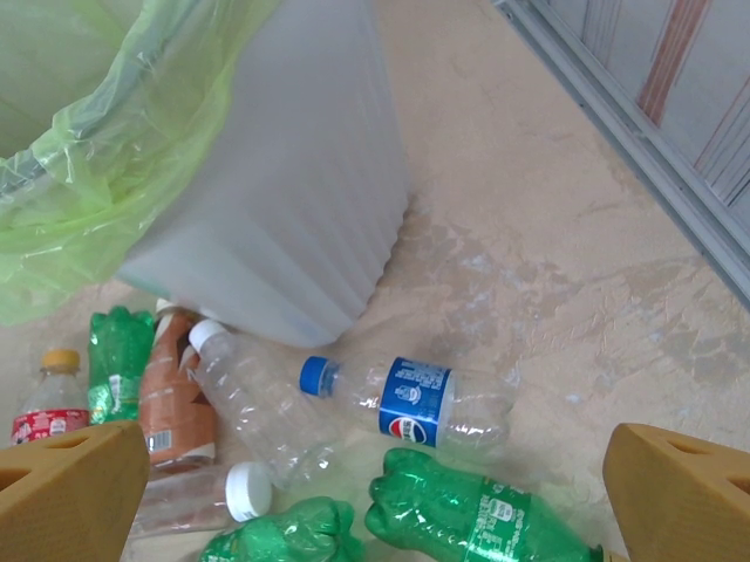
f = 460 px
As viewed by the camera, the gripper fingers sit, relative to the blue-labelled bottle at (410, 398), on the left.
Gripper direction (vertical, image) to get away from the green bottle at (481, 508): up.
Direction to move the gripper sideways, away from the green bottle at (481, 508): left.
